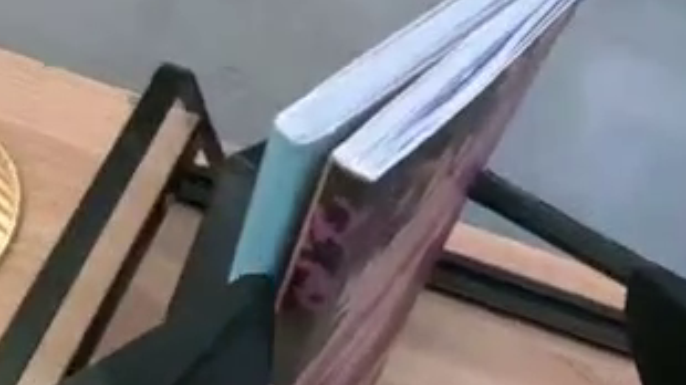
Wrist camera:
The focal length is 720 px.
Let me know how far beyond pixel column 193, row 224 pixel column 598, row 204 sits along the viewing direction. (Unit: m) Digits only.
0.808

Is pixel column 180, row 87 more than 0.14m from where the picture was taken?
Yes

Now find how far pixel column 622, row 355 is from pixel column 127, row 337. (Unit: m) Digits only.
0.265

